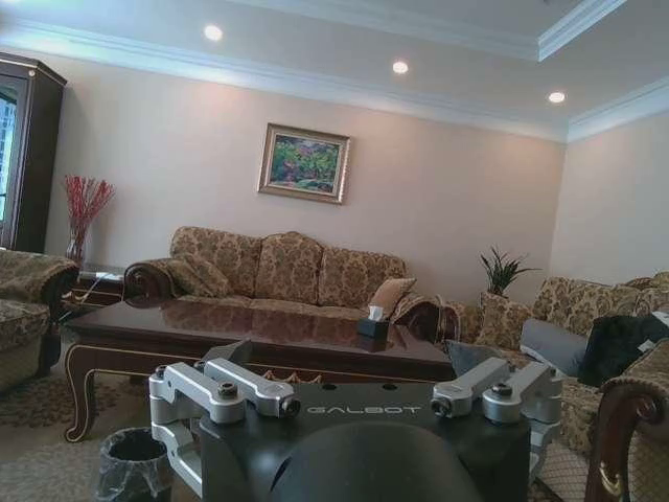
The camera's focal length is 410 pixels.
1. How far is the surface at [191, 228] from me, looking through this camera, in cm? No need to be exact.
348 cm.
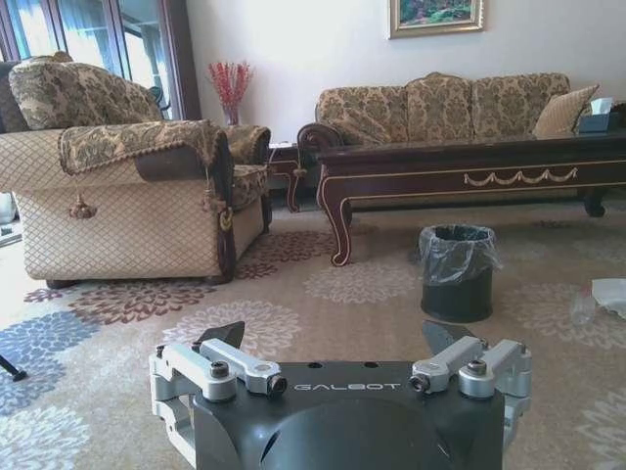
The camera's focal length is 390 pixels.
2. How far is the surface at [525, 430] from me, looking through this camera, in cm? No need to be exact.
74 cm.
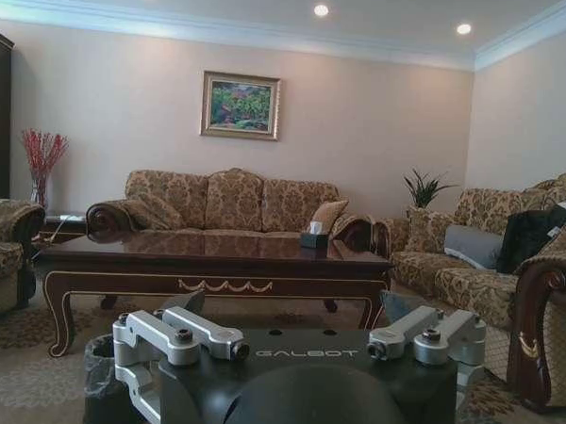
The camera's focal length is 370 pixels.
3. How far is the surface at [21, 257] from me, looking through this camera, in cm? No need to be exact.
207 cm.
